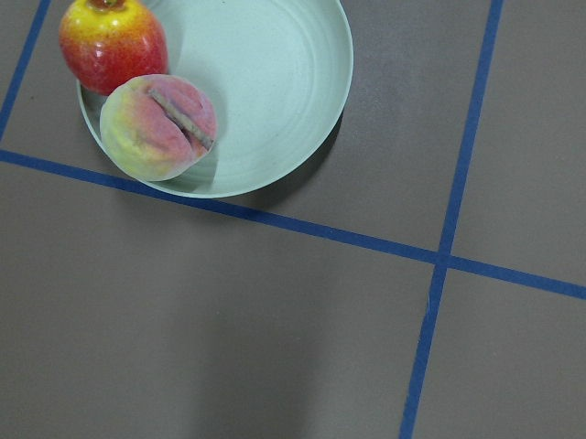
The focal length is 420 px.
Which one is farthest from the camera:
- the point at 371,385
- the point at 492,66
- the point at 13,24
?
the point at 13,24

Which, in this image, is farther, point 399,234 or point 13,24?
point 13,24

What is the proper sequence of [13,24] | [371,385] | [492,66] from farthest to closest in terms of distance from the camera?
[13,24] → [492,66] → [371,385]

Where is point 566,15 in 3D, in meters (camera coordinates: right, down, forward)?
(0.240, -0.179, 0.369)

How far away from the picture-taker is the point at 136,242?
362 millimetres

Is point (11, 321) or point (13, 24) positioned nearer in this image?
point (11, 321)

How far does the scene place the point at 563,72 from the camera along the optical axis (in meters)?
0.363

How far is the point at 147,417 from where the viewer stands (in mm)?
345

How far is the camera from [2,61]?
387mm

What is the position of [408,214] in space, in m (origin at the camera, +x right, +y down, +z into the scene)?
(0.097, -0.003, 0.354)

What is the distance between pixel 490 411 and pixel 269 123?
0.969 ft

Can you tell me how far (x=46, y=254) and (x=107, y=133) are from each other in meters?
0.140

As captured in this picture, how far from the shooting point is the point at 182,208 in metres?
0.364

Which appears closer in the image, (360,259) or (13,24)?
(360,259)

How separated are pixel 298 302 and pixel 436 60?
24.1 centimetres

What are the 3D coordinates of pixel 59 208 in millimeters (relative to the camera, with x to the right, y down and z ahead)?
(-204, -9, 369)

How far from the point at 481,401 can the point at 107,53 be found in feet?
1.279

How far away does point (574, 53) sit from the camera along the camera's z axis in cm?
36.4

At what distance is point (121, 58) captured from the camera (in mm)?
311

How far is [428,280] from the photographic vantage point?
34.8cm

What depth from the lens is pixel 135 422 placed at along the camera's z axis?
0.345 meters

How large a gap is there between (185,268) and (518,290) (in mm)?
276
